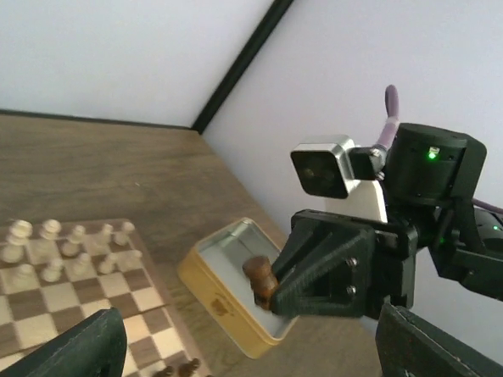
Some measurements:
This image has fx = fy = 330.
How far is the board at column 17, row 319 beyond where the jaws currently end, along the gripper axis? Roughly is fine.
16 centimeters.

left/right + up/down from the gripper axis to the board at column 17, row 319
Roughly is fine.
The gripper should go 22 centimeters left and 15 centimeters down.

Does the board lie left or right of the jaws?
I'm going with left.

